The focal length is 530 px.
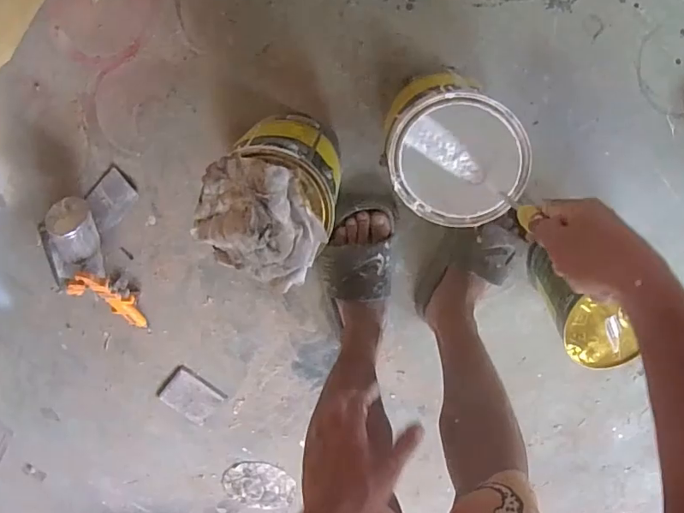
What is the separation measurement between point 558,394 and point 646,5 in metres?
0.786

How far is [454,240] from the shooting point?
80.4cm

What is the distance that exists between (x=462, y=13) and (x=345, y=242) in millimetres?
387

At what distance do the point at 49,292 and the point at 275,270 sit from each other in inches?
22.00

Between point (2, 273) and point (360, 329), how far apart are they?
70.0 cm

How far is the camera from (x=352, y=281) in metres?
0.809

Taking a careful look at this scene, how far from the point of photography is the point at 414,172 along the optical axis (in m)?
0.645

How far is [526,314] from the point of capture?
944 mm

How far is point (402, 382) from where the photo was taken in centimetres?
99.6

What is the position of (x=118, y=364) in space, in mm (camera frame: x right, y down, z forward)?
(-453, 202, 974)

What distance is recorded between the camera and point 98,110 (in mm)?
753

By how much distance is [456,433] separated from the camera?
656 millimetres

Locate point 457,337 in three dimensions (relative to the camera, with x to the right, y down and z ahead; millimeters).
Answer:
(173, 120, 767)

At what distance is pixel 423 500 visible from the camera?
1.120 metres

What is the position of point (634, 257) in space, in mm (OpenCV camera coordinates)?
(200, -4, 323)

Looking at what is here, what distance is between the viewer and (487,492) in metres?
0.525
